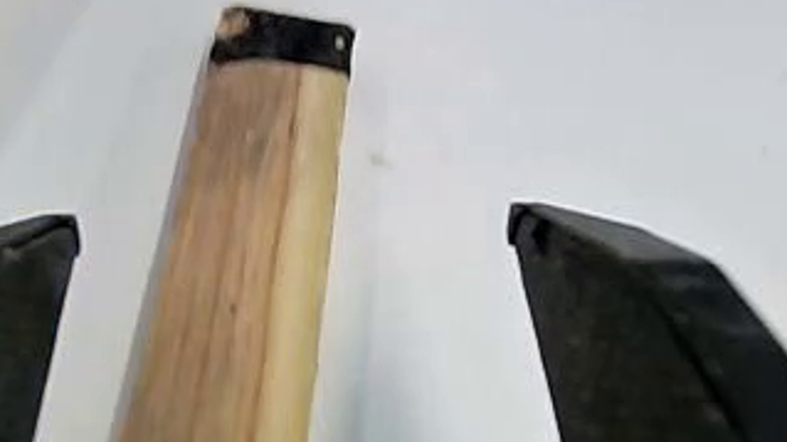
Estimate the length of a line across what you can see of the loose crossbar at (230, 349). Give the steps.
Real size ≈ 2.7 cm
Edge pixels: (138, 340), (317, 359)
Size in pixels = √((317 − 138)² + (359 − 340)²) = 180 px
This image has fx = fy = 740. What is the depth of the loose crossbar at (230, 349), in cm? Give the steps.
Depth = focal length × real size ÷ size in pixels = 740 × 2.7 ÷ 180 = 11.1 cm
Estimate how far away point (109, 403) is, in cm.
12.1
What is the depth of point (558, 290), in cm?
8.8
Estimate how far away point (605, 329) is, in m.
0.08
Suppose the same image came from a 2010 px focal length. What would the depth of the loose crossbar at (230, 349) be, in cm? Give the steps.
Depth = focal length × real size ÷ size in pixels = 2010 × 2.7 ÷ 180 = 30.1 cm
